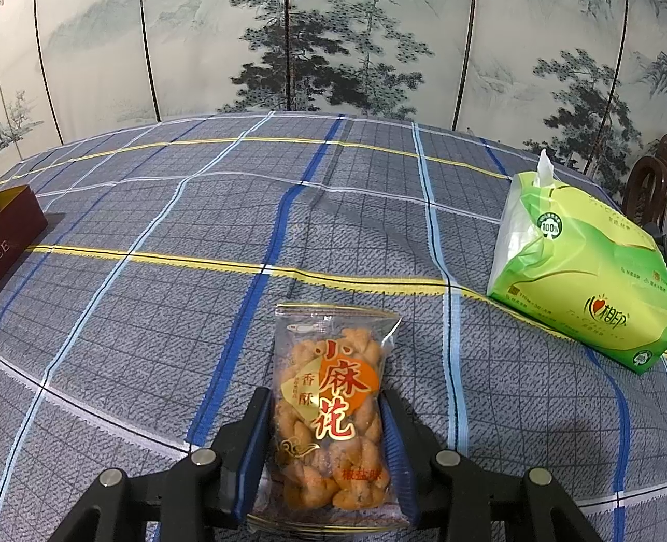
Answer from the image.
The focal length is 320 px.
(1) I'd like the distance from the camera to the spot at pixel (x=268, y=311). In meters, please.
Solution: The spot at pixel (x=268, y=311) sits about 0.155 m away.
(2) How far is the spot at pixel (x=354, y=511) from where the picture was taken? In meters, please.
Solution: Maybe 0.081 m.
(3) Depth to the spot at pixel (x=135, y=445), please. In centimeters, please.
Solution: The camera is 9.9 cm from the spot at pixel (x=135, y=445).
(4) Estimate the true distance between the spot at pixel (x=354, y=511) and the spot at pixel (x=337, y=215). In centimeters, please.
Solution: roughly 17.8 cm
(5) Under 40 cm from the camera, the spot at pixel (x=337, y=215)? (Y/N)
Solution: Y
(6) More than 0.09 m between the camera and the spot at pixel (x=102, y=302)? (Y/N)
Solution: Y
